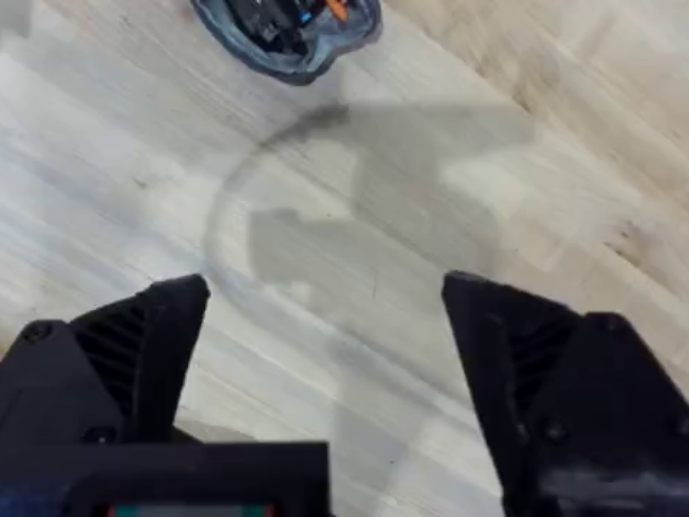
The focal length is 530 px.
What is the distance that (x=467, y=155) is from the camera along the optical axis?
407 mm

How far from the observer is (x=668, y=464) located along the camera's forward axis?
0.10 metres

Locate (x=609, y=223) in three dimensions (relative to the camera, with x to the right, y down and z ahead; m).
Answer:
(0.211, -0.028, 0.429)

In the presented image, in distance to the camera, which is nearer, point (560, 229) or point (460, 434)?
point (560, 229)

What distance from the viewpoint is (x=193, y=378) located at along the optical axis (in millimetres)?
443

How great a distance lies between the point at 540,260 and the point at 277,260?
0.21m

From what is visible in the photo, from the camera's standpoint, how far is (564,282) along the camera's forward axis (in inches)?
17.31

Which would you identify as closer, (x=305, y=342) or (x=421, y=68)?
(x=421, y=68)

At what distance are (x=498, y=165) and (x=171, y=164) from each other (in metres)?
0.25

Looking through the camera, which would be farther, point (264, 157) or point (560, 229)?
point (560, 229)

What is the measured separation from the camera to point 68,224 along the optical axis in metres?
0.40

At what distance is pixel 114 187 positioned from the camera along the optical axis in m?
0.40

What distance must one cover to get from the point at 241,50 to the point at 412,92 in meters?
0.14

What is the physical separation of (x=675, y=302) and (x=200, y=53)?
16.92 inches

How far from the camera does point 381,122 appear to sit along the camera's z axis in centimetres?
39.7

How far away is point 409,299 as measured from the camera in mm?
436

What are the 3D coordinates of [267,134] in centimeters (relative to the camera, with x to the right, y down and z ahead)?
(-5.8, -9.4, 39.4)
